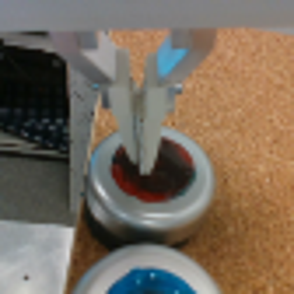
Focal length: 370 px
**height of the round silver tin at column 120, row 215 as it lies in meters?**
around 0.037 m

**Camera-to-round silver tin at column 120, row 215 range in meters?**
around 0.173 m

